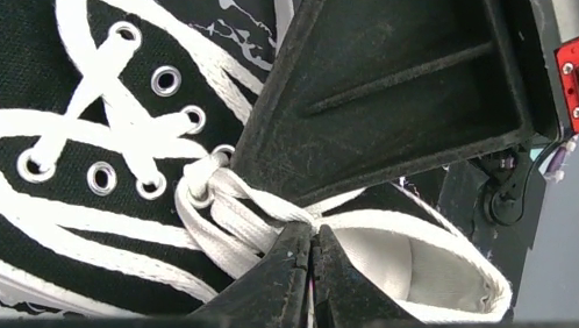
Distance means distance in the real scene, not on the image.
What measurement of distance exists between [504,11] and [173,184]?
91 millimetres

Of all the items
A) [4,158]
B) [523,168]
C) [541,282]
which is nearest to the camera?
[4,158]

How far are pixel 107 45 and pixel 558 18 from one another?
104mm

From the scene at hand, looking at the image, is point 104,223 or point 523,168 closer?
point 104,223

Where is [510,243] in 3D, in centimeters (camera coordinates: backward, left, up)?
(-35.9, -16.3, -5.9)

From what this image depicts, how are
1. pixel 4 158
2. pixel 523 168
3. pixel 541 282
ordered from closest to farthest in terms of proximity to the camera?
pixel 4 158, pixel 523 168, pixel 541 282

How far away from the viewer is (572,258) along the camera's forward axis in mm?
438

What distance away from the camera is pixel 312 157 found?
130mm

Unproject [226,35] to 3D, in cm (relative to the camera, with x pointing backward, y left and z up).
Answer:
(-21.3, 2.6, 5.4)

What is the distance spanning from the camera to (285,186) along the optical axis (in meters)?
0.132

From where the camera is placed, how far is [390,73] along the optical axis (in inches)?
4.69

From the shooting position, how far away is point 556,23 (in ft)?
0.319

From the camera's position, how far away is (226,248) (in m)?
0.136

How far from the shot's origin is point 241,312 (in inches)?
3.23

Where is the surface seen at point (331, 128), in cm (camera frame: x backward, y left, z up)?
(-12.8, -1.1, 0.9)

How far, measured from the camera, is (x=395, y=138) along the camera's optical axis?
0.423 ft

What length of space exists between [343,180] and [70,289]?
76 mm

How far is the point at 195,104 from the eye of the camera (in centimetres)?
14.2

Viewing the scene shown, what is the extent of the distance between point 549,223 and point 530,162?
67 mm

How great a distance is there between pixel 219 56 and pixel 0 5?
55 millimetres

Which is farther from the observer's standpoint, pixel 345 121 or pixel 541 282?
pixel 541 282
